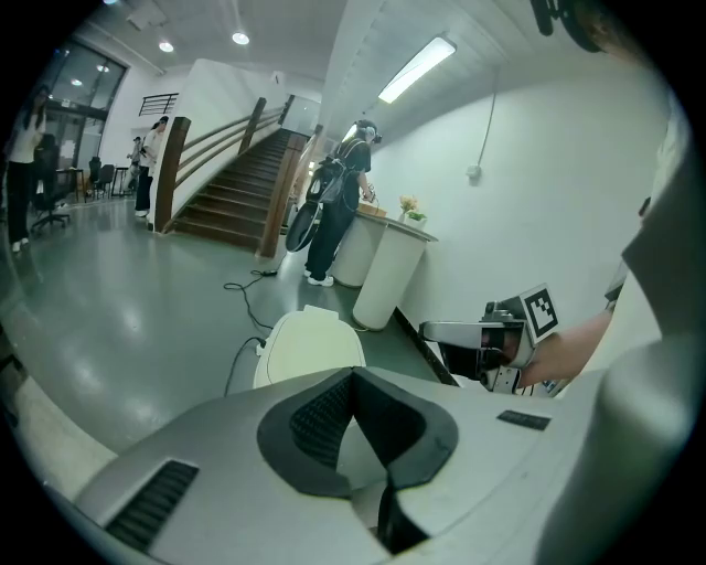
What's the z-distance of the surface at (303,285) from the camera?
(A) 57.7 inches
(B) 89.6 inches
A
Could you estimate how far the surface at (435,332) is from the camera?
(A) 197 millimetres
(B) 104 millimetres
A
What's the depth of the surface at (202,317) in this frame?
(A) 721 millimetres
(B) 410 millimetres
A
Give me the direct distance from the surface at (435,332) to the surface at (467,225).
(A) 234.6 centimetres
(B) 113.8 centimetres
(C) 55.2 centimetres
B
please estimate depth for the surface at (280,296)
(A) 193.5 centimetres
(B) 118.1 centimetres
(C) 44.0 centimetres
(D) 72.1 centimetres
B
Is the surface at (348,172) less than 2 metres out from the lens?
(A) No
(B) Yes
B
